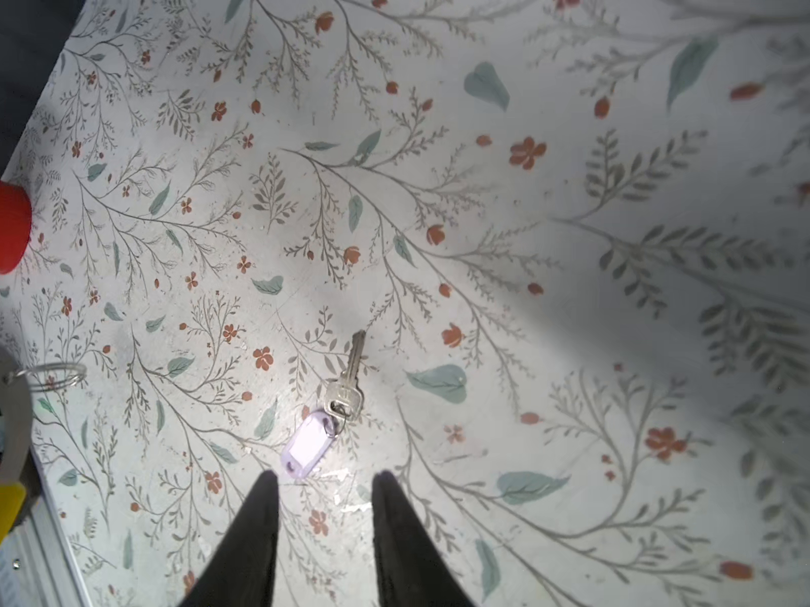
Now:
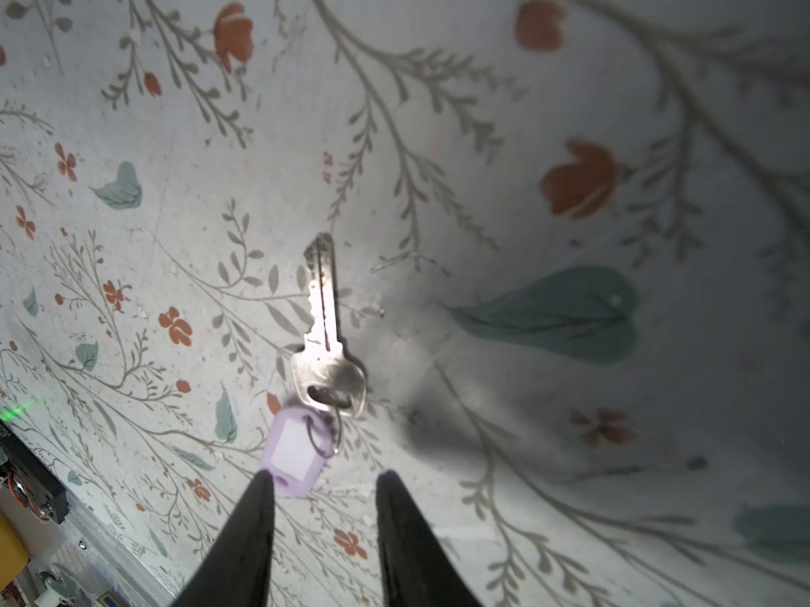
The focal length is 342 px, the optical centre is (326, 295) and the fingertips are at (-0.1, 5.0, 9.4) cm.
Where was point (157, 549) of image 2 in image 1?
[121, 560]
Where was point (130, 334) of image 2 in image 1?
[226, 357]
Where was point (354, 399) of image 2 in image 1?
[353, 412]
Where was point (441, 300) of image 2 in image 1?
[403, 368]
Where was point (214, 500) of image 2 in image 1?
[222, 493]
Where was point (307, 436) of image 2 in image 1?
[321, 431]
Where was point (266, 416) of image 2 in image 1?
[296, 421]
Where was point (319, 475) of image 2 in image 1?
[316, 464]
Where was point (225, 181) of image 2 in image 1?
[326, 298]
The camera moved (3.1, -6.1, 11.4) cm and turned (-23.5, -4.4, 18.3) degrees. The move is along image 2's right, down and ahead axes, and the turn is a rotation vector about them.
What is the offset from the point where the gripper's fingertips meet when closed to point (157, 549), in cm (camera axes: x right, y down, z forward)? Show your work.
Same point in image 1: (121, 560)
Lens distortion: small
With the camera's turn undone = (121, 560) rotated by (23.5, 4.4, -18.3) degrees = (244, 412)
Disparity in y = 412 − 549 = -137 px
Pixels from centre = 412 − 295 = 117 px
Depth = (focal length × move down − pixels from centre × move ahead) ÷ disparity = (342 × (-6.1) − 117 × 11.4) ÷ (-137) = (-2086.2 − 1333.8) ÷ (-137) = -3420 ÷ (-137) = 25.0 cm
Right of the camera ≈ -12.4 cm
Down from the camera ≈ 17.4 cm
From the fingertips = (right, down, depth) − fingertips = (-12.4, 17.4, 25.0) − (-0.1, 5.0, 9.4) = (-12.3, 12.4, 15.6) cm
Would closing now pinch that exact spot? no
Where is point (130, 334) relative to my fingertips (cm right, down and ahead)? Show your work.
Same point in image 1: (226, 357)
Lens distortion: small
With the camera's turn undone = (226, 357) rotated by (23.5, 4.4, -18.3) degrees = (256, 241)
Disparity in x = 256 − 130 = 126 px
Pixels from centre = 256 − 326 = -70 px
Depth = (focal length × move right − pixels from centre × move ahead) ÷ disparity = (342 × 3.1 − (-70) × 11.4) ÷ 126 = (1060.2 − (-798)) ÷ 126 = 1858.2 ÷ 126 = 14.7 cm
Right of the camera = (x − centre x) × depth ÷ focal length = (130 − 326) × 14.7 ÷ 342 = -8.4 cm
Down from the camera = (y − centre y) × depth ÷ focal length = (334 − 295) × 14.7 ÷ 342 = 1.7 cm
From the fingertips = (right, down, depth) − fingertips = (-8.4, 1.7, 14.7) − (-0.1, 5.0, 9.4) = (-8.3, -3.3, 5.3) cm
Would closing now pinch that exact spot? no
